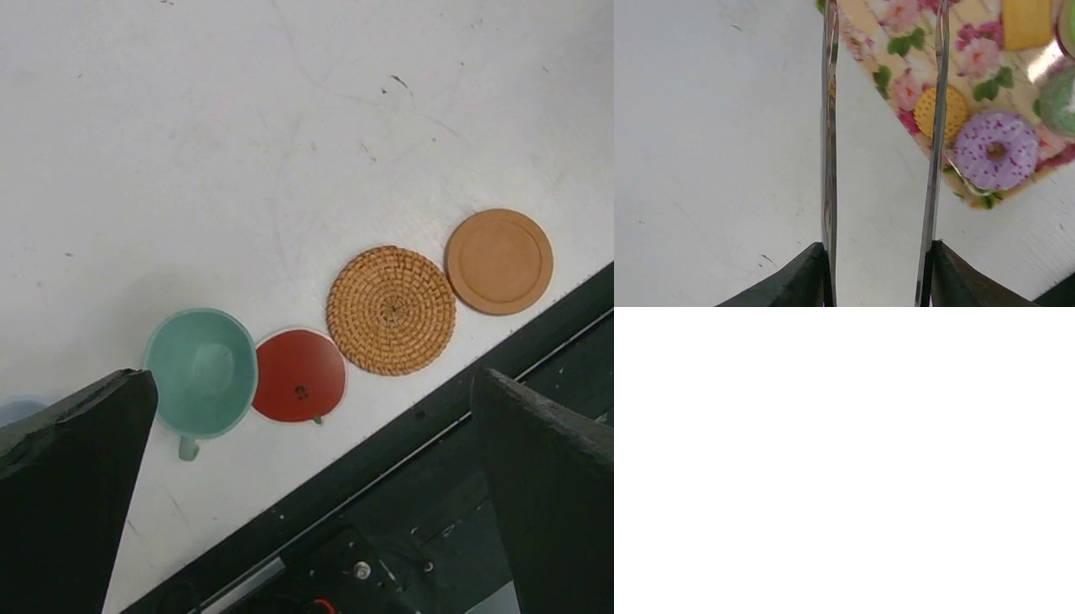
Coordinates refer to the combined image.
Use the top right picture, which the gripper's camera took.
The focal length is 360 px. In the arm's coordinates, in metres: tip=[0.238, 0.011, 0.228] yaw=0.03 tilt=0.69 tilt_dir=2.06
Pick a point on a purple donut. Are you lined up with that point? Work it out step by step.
Purple donut: at (995, 151)
Where the gripper would land, going straight down: (955, 166)
Error right in the picture ≈ 0.035 m
Error up in the picture ≈ 0.019 m
Picture right, in the arm's axes = (cos(yaw), sin(yaw)) = (cos(0.03), sin(0.03)) = (1.000, 0.030)
Picture up, in the arm's axes = (-sin(yaw), cos(yaw)) = (-0.030, 1.000)
Move = error right * picture right + error up * picture up = 0.035 * (1.000, 0.030) + 0.019 * (-0.030, 1.000) = (0.034, 0.020) m
New position = tip + move = (0.238, 0.011) + (0.034, 0.020) = (0.272, 0.031) m
Length of the move = sqrt(0.034^2 + 0.020^2) = 0.039 m
Lined up (within 0.02 m)? 0.039 >= 0.02, so no
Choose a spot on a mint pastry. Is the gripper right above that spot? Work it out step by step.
Mint pastry: at (1070, 87)
Where the gripper would land, going straight down: (955, 166)
Error right in the picture ≈ 0.084 m
Error up in the picture ≈ 0.069 m
Picture right, in the arm's axes = (cos(yaw), sin(yaw)) = (cos(0.03), sin(0.03)) = (1.000, 0.030)
Picture up, in the arm's axes = (-sin(yaw), cos(yaw)) = (-0.030, 1.000)
Move = error right * picture right + error up * picture up = 0.084 * (1.000, 0.030) + 0.069 * (-0.030, 1.000) = (0.082, 0.072) m
New position = tip + move = (0.238, 0.011) + (0.082, 0.072) = (0.320, 0.083) m
Length of the move = sqrt(0.082^2 + 0.072^2) = 0.109 m
Lined up (within 0.02 m)? 0.109 >= 0.02, so no
